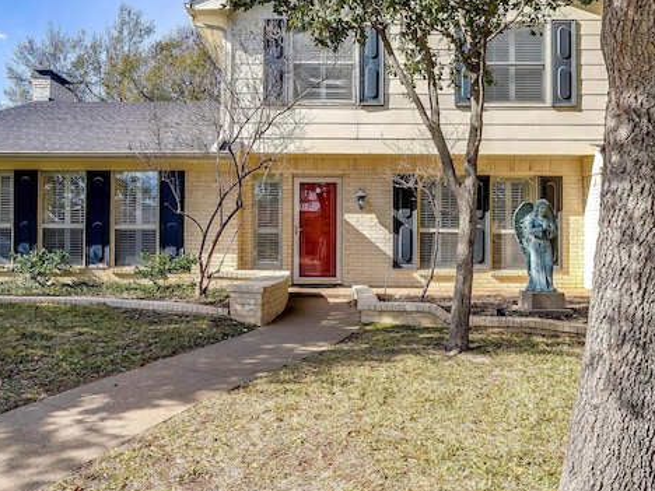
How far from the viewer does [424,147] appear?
9953 millimetres

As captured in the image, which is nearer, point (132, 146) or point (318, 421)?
point (318, 421)

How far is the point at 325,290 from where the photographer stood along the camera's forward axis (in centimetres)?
1023

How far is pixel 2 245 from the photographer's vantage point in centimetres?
1085

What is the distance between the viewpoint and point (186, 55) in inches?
853

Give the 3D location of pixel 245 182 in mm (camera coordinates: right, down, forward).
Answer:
(-1676, -1294, 10737)

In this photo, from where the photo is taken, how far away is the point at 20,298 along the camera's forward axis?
8485 mm

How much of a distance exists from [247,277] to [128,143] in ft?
11.9

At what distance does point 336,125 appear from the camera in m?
9.98

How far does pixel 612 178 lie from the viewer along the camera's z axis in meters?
2.14

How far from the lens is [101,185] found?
1075 centimetres

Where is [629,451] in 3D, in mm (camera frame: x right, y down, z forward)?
(1180, 804, 2088)

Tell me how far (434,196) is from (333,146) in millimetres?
2367

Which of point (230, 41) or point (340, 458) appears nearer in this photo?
point (340, 458)

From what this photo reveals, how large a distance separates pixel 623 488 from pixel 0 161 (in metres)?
11.8

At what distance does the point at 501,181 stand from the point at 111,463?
951cm

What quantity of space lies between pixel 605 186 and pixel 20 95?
26.5m

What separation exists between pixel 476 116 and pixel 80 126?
30.3 feet

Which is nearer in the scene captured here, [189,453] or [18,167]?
[189,453]

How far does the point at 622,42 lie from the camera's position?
2.12 meters

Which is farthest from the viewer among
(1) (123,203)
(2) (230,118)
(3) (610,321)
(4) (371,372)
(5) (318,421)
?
(1) (123,203)

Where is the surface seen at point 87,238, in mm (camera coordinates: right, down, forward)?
(-4891, -148, 10727)

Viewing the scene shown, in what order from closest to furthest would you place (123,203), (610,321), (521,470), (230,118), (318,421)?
(610,321), (521,470), (318,421), (230,118), (123,203)
